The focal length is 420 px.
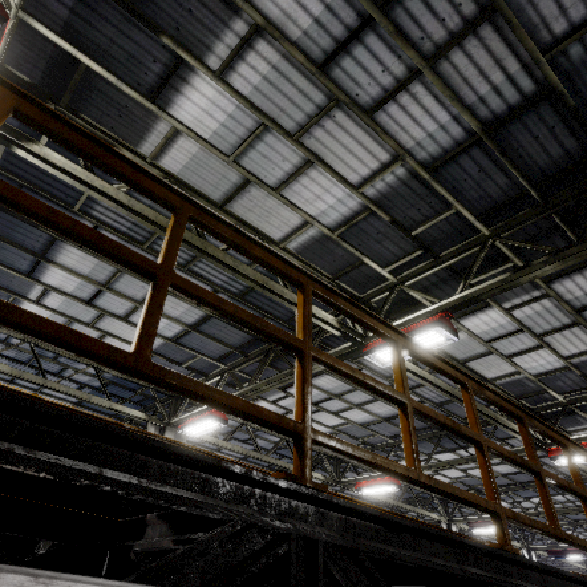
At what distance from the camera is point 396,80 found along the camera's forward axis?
17.9 feet

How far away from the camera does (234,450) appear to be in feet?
47.7

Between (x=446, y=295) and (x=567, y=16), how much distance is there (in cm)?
536

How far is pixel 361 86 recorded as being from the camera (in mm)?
5535

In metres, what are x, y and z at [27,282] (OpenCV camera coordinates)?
(-6.13, -0.27, 9.27)

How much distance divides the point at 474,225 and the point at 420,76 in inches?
116

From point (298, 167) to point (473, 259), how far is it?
11.3ft

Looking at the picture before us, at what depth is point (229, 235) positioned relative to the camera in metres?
2.54

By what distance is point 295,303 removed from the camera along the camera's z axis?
7.57 meters

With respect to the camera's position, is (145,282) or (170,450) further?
(145,282)

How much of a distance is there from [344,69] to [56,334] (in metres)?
5.10

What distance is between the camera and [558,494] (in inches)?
812

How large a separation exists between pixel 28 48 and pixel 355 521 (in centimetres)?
644

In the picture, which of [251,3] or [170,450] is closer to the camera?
[170,450]

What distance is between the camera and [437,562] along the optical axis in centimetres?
266

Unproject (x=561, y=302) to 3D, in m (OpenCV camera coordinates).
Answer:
(5.35, 0.12, 9.14)

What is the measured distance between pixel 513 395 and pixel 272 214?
9.46 m

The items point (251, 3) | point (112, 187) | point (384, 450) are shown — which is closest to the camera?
point (251, 3)

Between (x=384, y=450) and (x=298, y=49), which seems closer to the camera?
(x=298, y=49)

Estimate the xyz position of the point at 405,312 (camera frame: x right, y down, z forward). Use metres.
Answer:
(2.41, 0.37, 9.63)

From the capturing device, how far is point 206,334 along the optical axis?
10.8 meters

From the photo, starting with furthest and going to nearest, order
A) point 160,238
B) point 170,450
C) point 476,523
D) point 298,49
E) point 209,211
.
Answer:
point 476,523
point 160,238
point 298,49
point 209,211
point 170,450

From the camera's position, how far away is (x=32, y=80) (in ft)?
17.8
